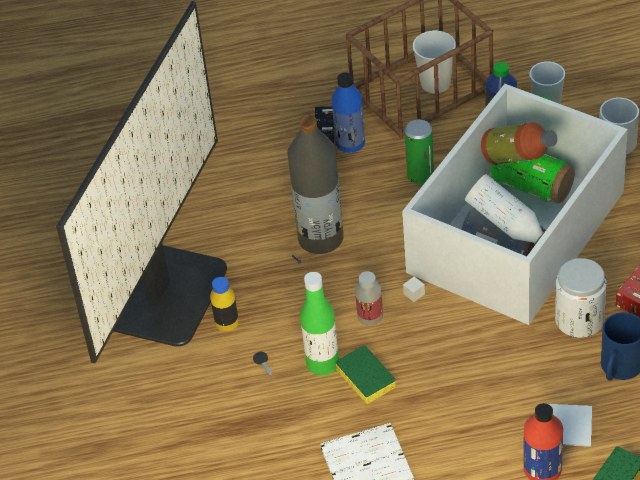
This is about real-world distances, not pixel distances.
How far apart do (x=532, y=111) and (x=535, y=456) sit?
2.514ft

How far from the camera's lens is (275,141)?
3885mm

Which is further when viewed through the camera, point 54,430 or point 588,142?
point 588,142

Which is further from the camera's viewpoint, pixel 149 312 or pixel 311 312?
pixel 149 312

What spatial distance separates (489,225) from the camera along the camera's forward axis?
3573 millimetres

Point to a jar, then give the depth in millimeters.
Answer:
[537,177], 3667 millimeters

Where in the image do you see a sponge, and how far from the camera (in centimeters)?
[365,374], 343.7 centimeters

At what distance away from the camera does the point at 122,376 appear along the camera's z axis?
3507 millimetres

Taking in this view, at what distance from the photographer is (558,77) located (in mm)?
3835

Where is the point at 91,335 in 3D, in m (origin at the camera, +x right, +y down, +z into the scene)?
(-0.391, 0.163, 3.307)

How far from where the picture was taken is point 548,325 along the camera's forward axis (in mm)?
3514

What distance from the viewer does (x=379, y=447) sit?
334.7cm

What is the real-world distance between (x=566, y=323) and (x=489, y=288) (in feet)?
0.504

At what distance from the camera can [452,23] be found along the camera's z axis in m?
4.084

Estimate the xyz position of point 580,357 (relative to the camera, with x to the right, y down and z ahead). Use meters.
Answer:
(0.466, 0.210, 3.459)

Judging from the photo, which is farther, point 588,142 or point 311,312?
point 588,142

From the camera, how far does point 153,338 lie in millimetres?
3550

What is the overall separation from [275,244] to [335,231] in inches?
5.05

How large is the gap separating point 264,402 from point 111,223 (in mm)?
436
